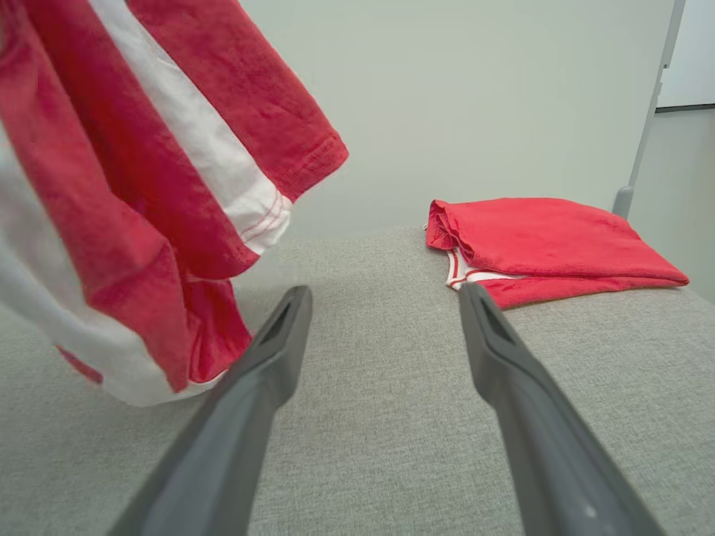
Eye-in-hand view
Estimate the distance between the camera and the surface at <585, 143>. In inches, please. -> 30.1 in
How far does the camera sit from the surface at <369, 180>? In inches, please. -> 30.1 in
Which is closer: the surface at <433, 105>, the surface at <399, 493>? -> The surface at <399, 493>
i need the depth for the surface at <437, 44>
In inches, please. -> 25.4 in
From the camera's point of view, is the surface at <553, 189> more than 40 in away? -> Nope
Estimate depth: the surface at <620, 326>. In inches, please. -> 10.8 in
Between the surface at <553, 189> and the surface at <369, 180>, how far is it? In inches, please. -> 16.5 in
